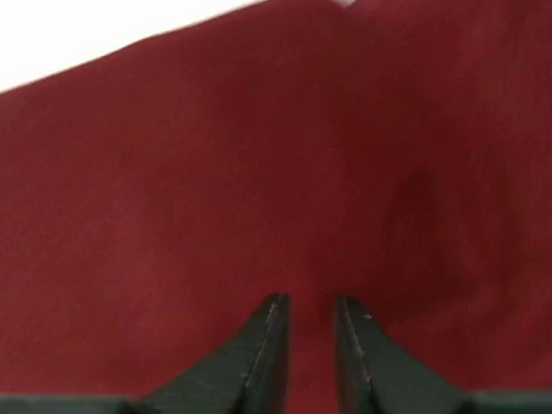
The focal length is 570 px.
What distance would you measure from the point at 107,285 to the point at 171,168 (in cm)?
4.4

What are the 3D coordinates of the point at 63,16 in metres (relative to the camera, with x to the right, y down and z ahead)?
(-0.054, -0.049, 0.149)

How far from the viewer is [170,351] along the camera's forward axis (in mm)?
174

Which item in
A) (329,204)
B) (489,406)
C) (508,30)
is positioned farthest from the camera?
(329,204)

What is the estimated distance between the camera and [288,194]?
0.159 meters

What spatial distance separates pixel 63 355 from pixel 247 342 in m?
0.102

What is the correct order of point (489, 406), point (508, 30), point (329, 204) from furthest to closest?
point (329, 204) → point (508, 30) → point (489, 406)

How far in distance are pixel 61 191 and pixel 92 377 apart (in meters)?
0.061

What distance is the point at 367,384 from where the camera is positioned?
8.4 centimetres

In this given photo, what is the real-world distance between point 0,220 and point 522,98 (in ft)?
0.492

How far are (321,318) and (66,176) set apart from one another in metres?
0.084

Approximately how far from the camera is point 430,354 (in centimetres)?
17.1

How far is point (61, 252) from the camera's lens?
0.171 meters

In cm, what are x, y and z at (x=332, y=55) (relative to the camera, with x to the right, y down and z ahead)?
(1.4, -3.8, 14.2)

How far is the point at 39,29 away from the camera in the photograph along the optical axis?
151mm

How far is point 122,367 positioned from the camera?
17.9cm

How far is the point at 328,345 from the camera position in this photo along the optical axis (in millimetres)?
173

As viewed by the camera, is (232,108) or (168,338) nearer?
(232,108)

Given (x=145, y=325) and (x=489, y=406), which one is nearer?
(x=489, y=406)

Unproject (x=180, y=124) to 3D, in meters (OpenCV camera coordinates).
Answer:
(-0.025, -0.022, 0.153)

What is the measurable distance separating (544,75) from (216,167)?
88 mm

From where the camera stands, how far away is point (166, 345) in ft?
0.572

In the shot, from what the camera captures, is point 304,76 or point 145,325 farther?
point 145,325
